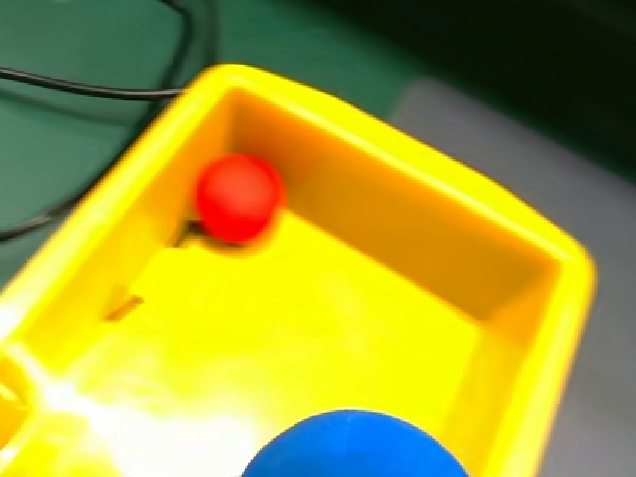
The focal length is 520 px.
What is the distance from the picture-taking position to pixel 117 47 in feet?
0.764

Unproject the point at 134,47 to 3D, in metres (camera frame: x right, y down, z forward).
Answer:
(-0.084, -0.087, 0.234)

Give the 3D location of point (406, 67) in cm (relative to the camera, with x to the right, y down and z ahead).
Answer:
(4.2, -8.1, 25.7)

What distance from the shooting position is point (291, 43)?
0.827 feet

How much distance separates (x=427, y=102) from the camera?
0.814 feet

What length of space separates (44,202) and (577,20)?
0.922ft

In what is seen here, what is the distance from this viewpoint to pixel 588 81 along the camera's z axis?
10.71 inches

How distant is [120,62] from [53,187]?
68 millimetres

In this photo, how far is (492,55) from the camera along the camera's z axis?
0.887 feet

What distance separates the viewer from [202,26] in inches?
9.76

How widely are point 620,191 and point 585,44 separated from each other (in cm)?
9.1

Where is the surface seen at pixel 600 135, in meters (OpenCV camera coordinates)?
(0.128, -0.047, 0.256)

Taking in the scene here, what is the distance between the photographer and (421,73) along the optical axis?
25.6 centimetres

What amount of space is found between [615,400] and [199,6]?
242mm

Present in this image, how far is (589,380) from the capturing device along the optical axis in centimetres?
19.7

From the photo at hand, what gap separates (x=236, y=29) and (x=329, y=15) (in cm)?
4.8

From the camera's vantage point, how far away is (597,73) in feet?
0.903

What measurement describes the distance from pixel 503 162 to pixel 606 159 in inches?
1.94
